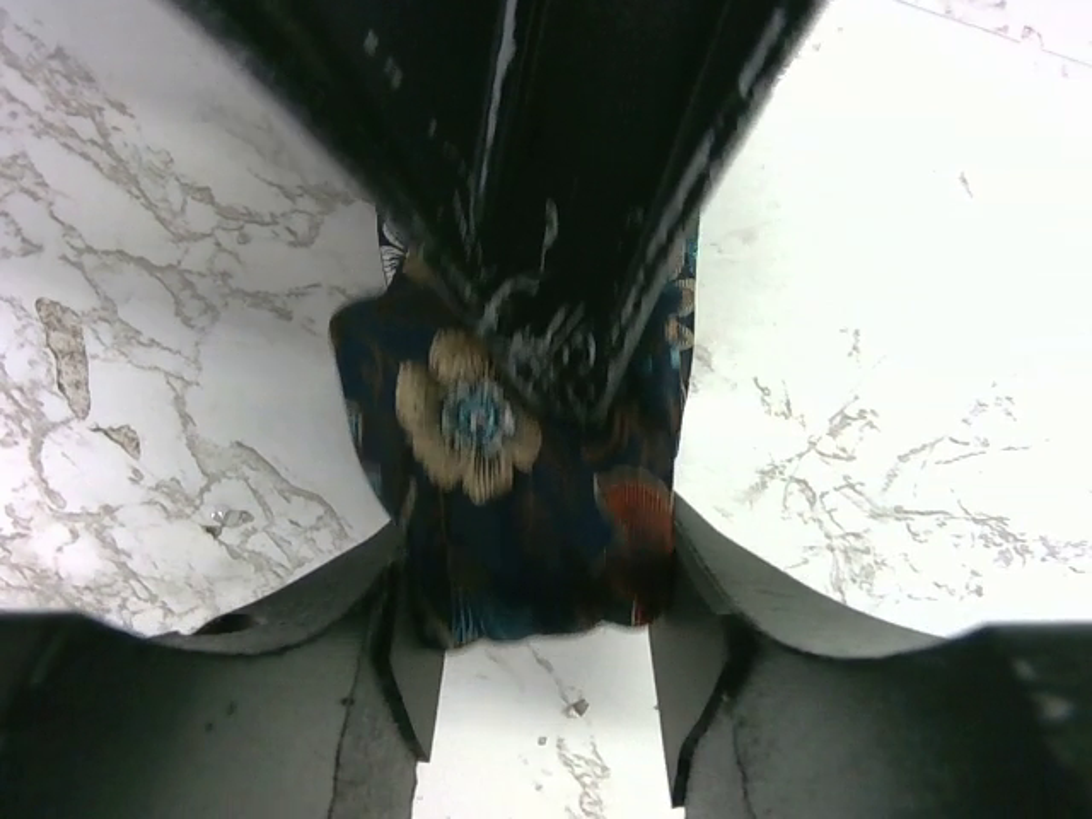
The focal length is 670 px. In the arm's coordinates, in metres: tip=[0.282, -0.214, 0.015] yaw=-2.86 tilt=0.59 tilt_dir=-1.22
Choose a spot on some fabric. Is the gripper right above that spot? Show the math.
Fabric: at (536, 521)
Going straight down, the gripper lands at: (548, 495)
Error right in the image ≈ 0.000 m
Error up in the image ≈ 0.015 m, after correcting for the viewing angle (in raw pixels, the point is below the landing spot)
Image right, in the arm's axes = (cos(yaw), sin(yaw)) = (cos(-2.86), sin(-2.86)) = (-0.961, -0.278)
Image up, in the arm's axes = (-sin(yaw), cos(yaw)) = (0.278, -0.961)
Move = error right · image right + error up · image up = 0.000 · (-0.961, -0.278) + 0.015 · (0.278, -0.961) = (0.004, -0.014) m
Target = tip + move = (0.282, -0.214) + (0.004, -0.014) = (0.286, -0.228) m
Length of the move = √(0.004² + (-0.014)²) = 0.015 m
Lined up (within 0.02 m)? 0.015 < 0.02, so yes
